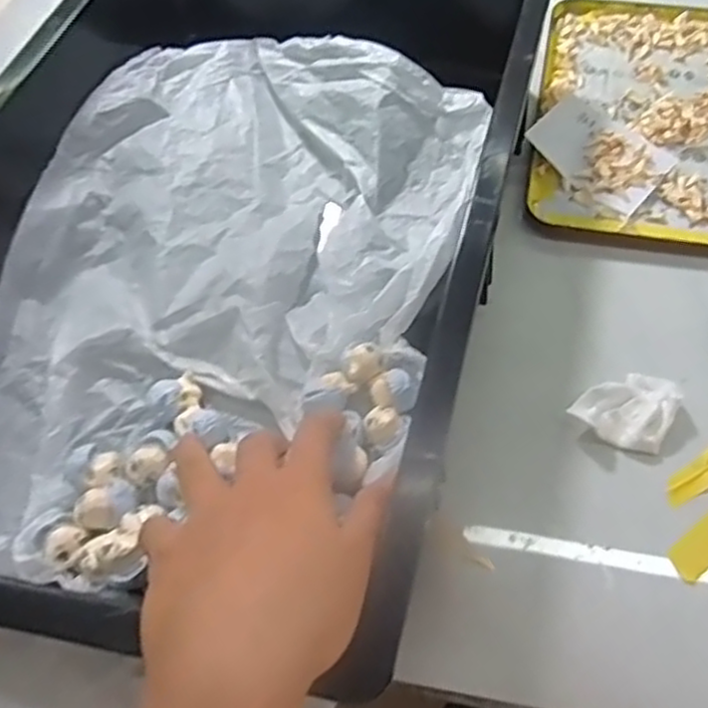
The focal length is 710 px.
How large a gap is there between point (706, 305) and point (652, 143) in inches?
5.24

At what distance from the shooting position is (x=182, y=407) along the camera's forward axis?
0.419 meters

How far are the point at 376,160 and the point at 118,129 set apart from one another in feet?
0.582

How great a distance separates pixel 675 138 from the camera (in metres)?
0.465

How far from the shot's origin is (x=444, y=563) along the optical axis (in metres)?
0.369

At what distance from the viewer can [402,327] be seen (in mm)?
418

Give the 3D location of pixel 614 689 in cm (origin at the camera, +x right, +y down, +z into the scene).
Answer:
(12.6, 15.9, 33.8)

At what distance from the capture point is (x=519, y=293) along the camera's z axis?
0.449 m

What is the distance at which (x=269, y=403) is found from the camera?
411 mm

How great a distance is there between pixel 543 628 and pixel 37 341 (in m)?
0.330

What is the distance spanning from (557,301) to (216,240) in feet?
0.727

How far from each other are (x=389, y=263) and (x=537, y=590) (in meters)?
0.207

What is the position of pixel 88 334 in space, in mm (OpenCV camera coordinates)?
(-142, -15, 436)

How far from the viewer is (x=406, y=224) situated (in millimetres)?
465

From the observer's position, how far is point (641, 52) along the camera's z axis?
513 mm

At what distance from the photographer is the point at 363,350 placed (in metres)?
0.402

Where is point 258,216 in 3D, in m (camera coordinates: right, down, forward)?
(-0.059, -0.093, 0.481)
